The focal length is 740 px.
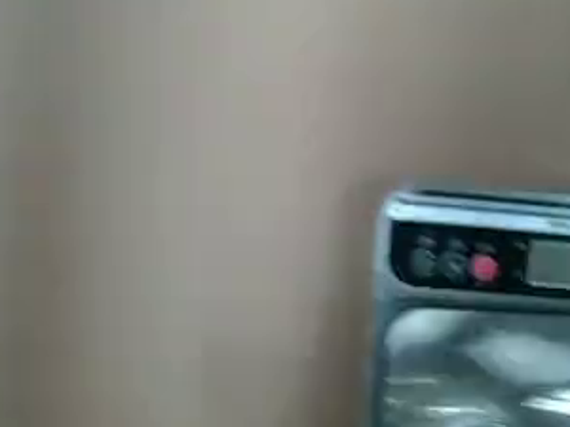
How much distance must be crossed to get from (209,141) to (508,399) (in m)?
0.195

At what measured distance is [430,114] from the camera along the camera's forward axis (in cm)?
37.1

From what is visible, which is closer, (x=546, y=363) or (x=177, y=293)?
(x=546, y=363)

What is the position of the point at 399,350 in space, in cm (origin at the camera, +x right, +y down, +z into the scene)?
(5.6, 6.6, 35.1)

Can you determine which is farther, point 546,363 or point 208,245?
point 208,245

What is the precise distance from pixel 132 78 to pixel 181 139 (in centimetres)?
3.8

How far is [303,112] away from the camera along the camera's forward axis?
37.3cm

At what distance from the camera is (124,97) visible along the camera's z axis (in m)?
0.375

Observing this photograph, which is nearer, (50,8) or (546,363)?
(546,363)

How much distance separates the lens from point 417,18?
36.9cm

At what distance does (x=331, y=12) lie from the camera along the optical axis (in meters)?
0.370

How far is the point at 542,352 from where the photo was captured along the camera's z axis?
350 millimetres

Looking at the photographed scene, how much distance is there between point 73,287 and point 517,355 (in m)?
0.225

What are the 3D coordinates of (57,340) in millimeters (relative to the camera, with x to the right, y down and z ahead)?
(-116, 66, 381)

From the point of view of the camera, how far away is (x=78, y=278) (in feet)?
1.246

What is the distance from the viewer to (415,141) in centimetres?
37.2

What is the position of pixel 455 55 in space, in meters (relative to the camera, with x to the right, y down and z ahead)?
(0.086, -0.079, 0.370)

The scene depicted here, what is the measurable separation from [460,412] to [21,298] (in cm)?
22.7

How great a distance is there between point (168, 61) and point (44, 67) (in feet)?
0.201

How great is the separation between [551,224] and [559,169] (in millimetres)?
33

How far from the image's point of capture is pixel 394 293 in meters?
0.356
